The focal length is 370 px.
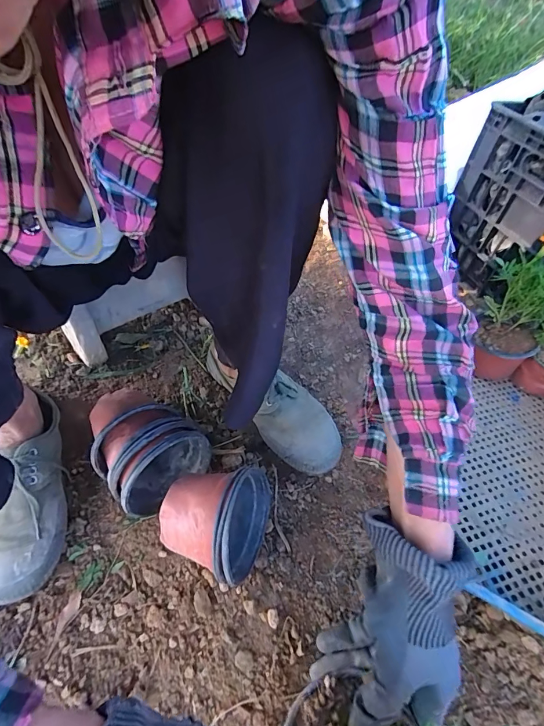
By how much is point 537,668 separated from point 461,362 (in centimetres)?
30.3

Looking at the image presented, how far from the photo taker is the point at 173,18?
0.391 ft

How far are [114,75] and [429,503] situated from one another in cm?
28.6

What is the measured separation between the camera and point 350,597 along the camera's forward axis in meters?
0.370

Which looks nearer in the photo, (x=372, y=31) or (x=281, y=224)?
(x=372, y=31)

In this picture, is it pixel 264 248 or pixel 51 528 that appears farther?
pixel 51 528

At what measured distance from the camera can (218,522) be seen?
0.313 meters

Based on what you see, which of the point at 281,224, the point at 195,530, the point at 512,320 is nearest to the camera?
the point at 281,224

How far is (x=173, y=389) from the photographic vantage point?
0.514 meters

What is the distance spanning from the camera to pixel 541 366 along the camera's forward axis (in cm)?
50.9

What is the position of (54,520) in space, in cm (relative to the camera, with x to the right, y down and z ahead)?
(-21.4, 15.5, 36.6)

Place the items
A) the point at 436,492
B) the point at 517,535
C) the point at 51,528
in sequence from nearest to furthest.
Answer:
1. the point at 436,492
2. the point at 51,528
3. the point at 517,535

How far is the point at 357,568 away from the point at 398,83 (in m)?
0.408

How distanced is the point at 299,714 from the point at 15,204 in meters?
0.367

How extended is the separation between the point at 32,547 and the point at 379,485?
37.1cm

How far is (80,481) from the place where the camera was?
42.6cm

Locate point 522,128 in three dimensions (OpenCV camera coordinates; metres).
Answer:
(0.381, -0.357, 0.567)

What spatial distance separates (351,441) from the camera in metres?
0.494

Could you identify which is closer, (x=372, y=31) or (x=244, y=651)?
(x=372, y=31)

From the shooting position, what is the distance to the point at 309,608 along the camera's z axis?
1.175 ft

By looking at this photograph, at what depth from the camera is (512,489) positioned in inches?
17.36

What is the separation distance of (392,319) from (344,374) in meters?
0.304

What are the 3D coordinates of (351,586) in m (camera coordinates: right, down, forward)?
(0.080, 0.226, 0.376)
